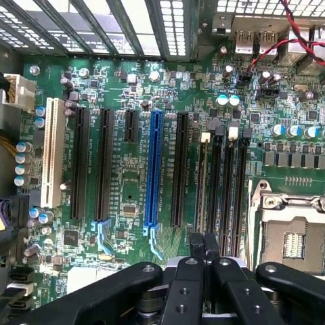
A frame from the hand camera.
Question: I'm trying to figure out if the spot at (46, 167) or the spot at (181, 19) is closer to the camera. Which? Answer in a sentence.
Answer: The spot at (181, 19) is the nearer one.

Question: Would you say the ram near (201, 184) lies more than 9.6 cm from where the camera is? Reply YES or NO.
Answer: YES

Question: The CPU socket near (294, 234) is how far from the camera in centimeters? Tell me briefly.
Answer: Roughly 20.3 cm.

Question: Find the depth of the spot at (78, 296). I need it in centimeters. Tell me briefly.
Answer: Depth: 8.4 cm.

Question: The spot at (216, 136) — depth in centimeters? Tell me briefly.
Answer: Roughly 19.5 cm from the viewpoint.

